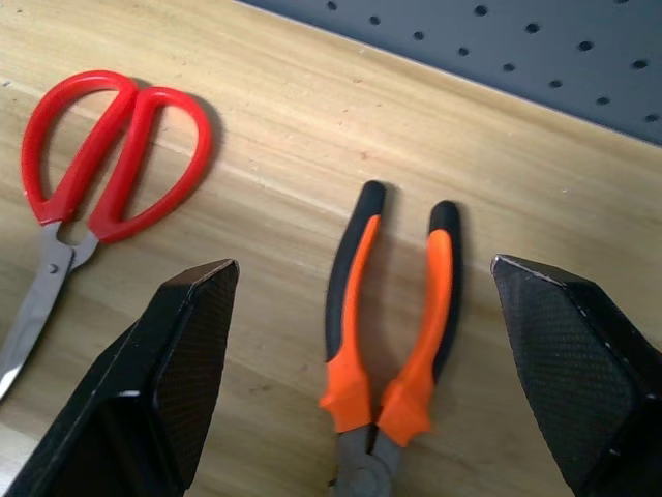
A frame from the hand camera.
Comparing point (262, 165) and the orange-and-black pliers at (414, 382), the more distant object is point (262, 165).
Comparing point (601, 478) and point (358, 454), the more distant object is point (358, 454).
Relative to the camera, point (652, 165) sits at a depth of 8 inches.
Point (576, 213) is at a depth of 8 inches.
A straight line from point (652, 165) to the orange-and-black pliers at (414, 382) would be 7 inches long.
The distance from the camera to point (468, 47) is 9 inches.
